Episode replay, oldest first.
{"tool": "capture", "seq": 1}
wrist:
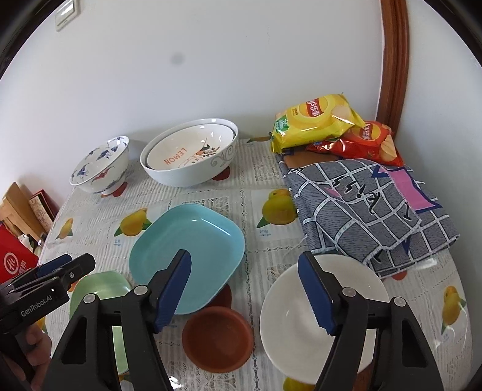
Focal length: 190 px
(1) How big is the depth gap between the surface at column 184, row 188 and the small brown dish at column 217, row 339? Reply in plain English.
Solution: Measured from the camera, the surface at column 184, row 188 sits behind the small brown dish at column 217, row 339 by 19.5 cm.
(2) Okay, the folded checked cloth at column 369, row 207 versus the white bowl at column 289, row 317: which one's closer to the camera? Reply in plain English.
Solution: Out of the folded checked cloth at column 369, row 207 and the white bowl at column 289, row 317, closest to the camera is the white bowl.
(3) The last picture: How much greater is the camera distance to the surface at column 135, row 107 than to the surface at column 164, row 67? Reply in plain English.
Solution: Seen from the camera, the surface at column 135, row 107 lies further off than the surface at column 164, row 67 by about 5.1 cm.
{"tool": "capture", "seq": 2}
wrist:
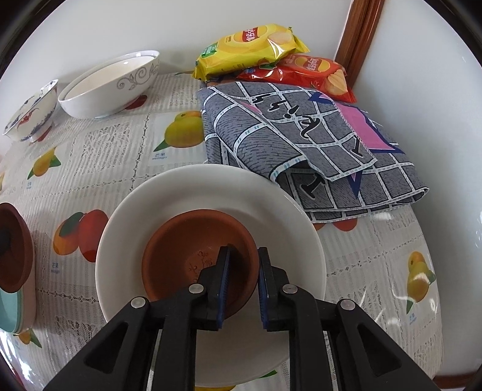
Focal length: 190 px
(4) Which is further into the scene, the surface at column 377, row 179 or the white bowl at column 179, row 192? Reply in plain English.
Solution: Of the surface at column 377, row 179 and the white bowl at column 179, row 192, the more distant from the viewpoint is the surface at column 377, row 179.
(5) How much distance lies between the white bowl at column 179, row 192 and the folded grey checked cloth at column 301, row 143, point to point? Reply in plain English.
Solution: In the real scene, the white bowl at column 179, row 192 and the folded grey checked cloth at column 301, row 143 are separated by 12.5 cm, point to point.
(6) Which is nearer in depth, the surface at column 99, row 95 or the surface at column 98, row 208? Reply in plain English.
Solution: Between the surface at column 99, row 95 and the surface at column 98, row 208, the one closer to the camera is the surface at column 98, row 208.
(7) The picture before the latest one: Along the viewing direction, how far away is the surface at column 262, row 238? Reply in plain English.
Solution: The surface at column 262, row 238 sits 25.1 cm from the camera.
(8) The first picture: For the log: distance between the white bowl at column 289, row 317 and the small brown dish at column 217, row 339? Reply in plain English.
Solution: The segment joining the white bowl at column 289, row 317 and the small brown dish at column 217, row 339 has a length of 7.8 cm.
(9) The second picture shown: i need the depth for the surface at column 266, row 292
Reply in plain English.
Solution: In camera coordinates, the surface at column 266, row 292 has a depth of 7.4 cm.
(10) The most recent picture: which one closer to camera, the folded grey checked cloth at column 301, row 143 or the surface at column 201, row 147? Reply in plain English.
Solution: In the comparison between the folded grey checked cloth at column 301, row 143 and the surface at column 201, row 147, the closer to the camera is the folded grey checked cloth at column 301, row 143.
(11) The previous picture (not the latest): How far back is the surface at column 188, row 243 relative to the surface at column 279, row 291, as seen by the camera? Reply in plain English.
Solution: The surface at column 188, row 243 is farther from the camera than the surface at column 279, row 291 by 10.4 cm.
